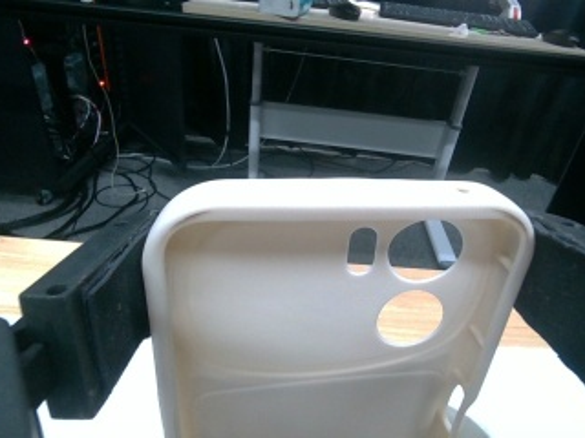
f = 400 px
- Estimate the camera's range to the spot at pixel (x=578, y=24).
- 5.3 ft
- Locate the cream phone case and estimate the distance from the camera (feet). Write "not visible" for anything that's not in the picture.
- (x=333, y=309), 0.3 ft
